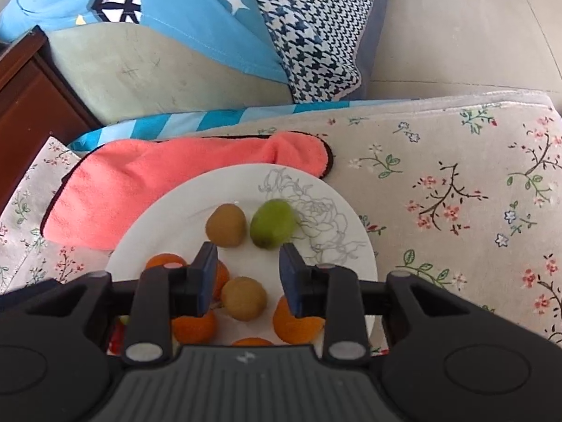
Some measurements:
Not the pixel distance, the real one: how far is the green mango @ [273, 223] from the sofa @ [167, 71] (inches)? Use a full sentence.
The green mango and the sofa sit about 9.4 inches from each other.
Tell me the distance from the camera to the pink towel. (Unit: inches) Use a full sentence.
The camera is separated from the pink towel by 11.9 inches.
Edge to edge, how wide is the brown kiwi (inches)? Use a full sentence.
The real width of the brown kiwi is roughly 1.1 inches.
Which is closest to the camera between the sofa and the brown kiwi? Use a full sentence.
The sofa and the brown kiwi differ in depth, and the closer of them is the brown kiwi.
